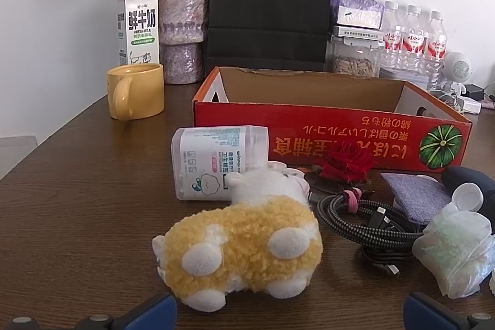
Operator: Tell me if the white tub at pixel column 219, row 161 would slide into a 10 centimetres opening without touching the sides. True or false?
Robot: true
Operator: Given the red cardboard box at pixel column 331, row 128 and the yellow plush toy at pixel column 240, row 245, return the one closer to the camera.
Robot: That would be the yellow plush toy.
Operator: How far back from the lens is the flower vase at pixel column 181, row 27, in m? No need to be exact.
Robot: Estimated at 0.66 metres.
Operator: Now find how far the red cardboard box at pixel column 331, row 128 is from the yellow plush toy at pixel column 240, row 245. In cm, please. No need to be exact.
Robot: That's roughly 22 centimetres.
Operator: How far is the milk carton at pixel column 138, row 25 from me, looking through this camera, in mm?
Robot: Somewhere near 599 millimetres.
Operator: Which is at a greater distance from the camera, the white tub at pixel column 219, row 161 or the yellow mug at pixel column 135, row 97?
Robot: The yellow mug sits farther back.
